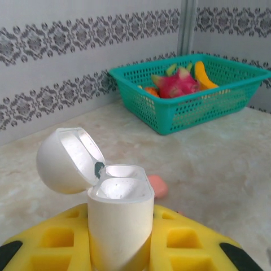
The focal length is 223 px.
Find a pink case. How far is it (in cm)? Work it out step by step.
Pixel: (157, 186)
Opposite edges: (155, 175), (163, 196)
Span in the image = √((163 - 155)² + (196 - 175)²) = 22 px
Actual span ≈ 3.7 cm
Depth = focal length · actual span / span in the image = 223 · 3.7 / 22 = 37.5 cm
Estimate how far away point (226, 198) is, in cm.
35.3
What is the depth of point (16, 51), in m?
0.453
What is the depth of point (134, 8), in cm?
60.2
